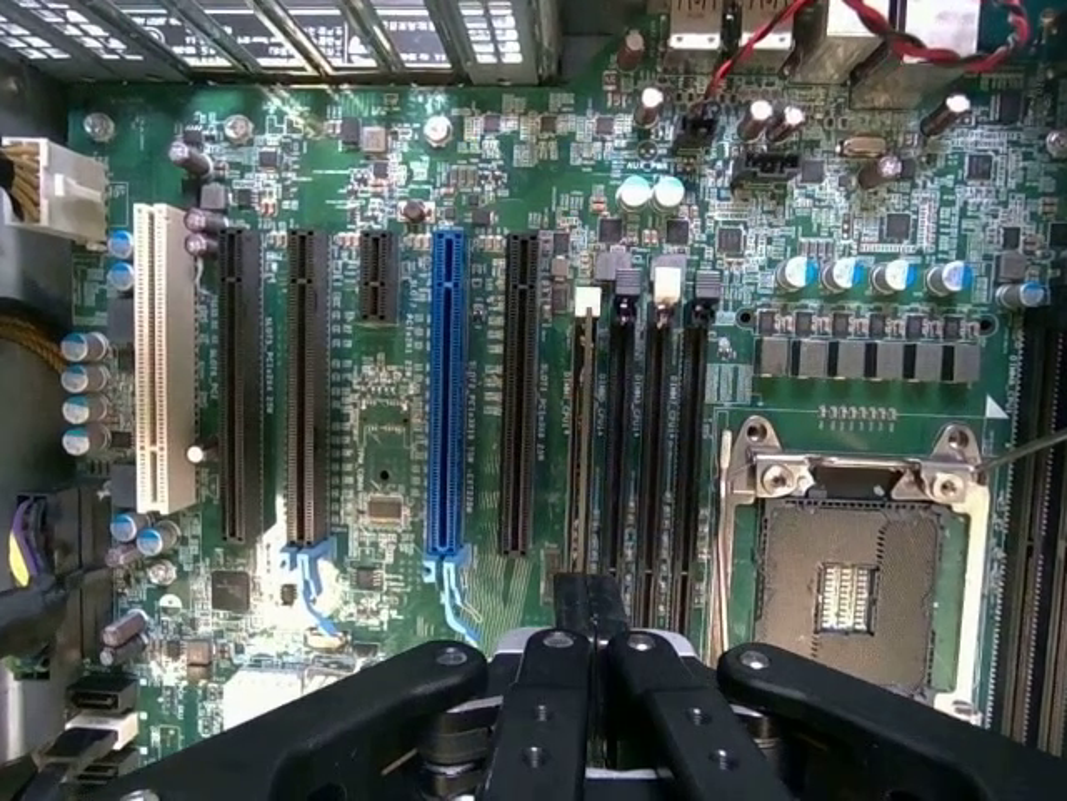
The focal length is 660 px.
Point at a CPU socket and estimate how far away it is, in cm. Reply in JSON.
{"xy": [851, 569], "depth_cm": 18.7}
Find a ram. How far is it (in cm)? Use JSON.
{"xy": [584, 438], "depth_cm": 18.4}
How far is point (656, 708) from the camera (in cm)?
8.9
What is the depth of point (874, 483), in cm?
18.5
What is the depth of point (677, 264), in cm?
17.6
